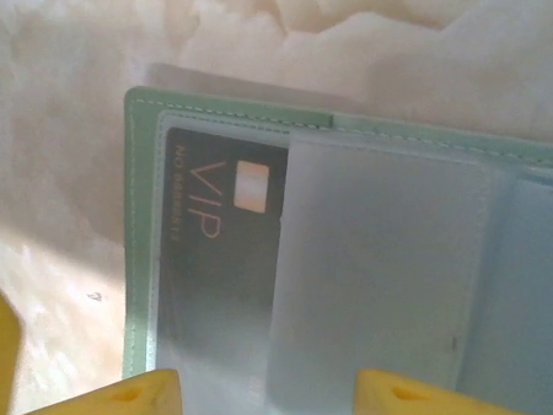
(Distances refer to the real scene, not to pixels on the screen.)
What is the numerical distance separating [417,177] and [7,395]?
94 millimetres

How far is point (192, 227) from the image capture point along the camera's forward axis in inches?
4.90

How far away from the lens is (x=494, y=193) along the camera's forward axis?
0.089 metres

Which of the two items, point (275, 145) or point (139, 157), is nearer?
point (275, 145)

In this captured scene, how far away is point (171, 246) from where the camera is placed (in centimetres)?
13.1

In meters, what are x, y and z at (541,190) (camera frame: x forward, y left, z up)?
(0.086, -0.047, 0.003)

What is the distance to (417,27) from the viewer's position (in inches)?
3.69

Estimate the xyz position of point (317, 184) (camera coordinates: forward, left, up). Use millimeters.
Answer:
(101, -8, 5)

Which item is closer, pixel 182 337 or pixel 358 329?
pixel 358 329

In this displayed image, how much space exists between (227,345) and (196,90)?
0.222 ft

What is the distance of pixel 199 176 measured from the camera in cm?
12.0

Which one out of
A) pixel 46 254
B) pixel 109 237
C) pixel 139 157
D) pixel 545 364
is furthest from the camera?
pixel 46 254

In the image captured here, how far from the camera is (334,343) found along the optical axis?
0.107m

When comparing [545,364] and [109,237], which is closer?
[545,364]

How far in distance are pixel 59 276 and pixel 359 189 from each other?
0.127 metres

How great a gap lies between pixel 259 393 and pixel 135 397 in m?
0.052

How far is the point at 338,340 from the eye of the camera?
10.6 centimetres

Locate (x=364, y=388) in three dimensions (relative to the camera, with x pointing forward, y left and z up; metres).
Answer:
(0.085, -0.015, -0.032)

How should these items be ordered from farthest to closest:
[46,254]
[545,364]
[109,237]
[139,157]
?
[46,254]
[109,237]
[139,157]
[545,364]

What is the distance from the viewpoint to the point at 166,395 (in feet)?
0.272

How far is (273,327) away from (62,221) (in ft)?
0.315

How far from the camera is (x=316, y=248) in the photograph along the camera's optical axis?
4.10 inches

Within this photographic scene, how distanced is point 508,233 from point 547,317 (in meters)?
0.017
